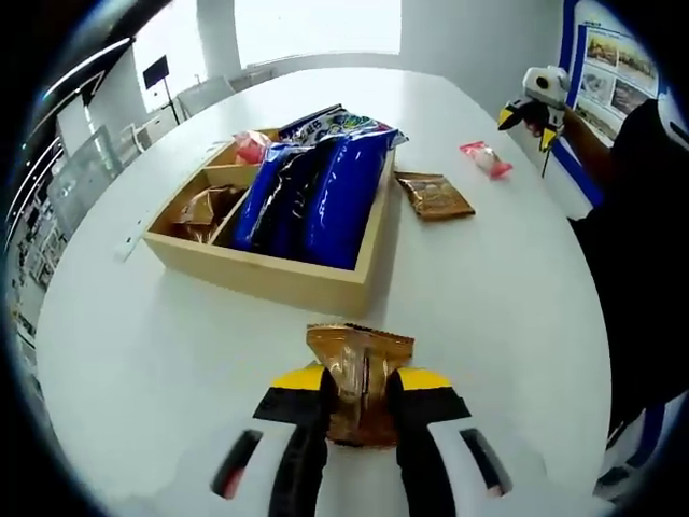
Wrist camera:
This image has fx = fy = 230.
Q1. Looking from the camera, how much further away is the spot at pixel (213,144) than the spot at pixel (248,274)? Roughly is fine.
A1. ~22 cm

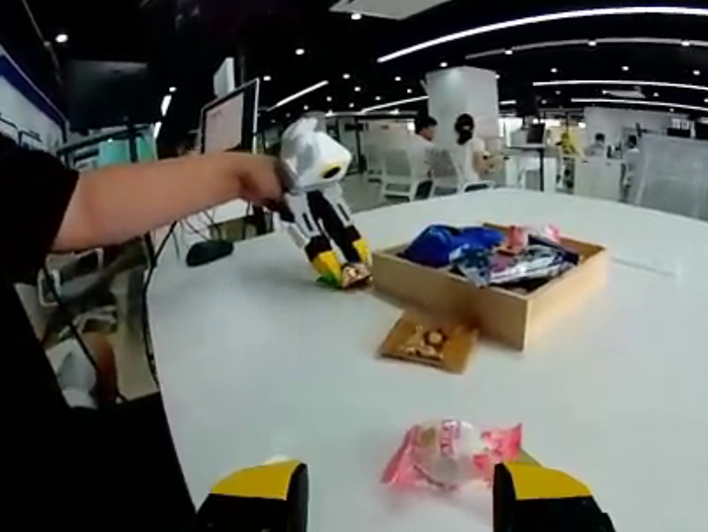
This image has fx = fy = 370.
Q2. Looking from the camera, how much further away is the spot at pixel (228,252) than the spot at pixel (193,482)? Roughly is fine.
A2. ~51 cm

